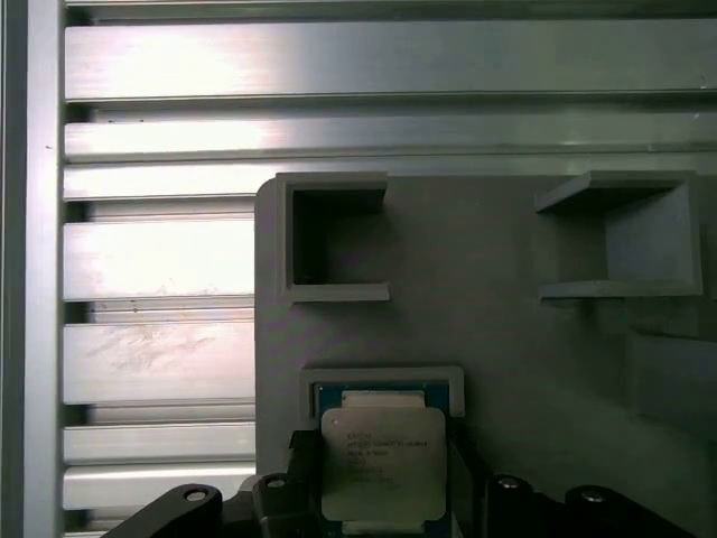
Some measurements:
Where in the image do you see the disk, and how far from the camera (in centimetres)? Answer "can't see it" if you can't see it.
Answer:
can't see it
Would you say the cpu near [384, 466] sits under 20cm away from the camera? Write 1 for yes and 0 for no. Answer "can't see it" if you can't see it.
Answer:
1
